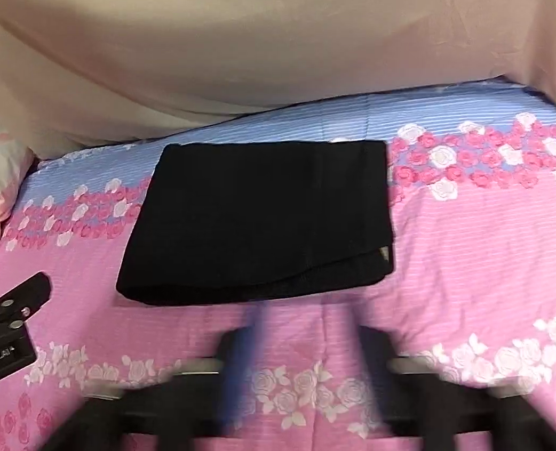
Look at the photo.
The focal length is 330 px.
farther from camera (the spot at (352,394) vs the spot at (527,49)): the spot at (527,49)
estimated depth of the spot at (304,119): 46 centimetres
the spot at (447,177) depth: 35 centimetres
depth of the spot at (310,370): 27 centimetres
distance the spot at (198,263) to the spot at (304,119): 28 centimetres
the spot at (198,263) z-depth: 30 centimetres
depth at the spot at (553,291): 23 centimetres
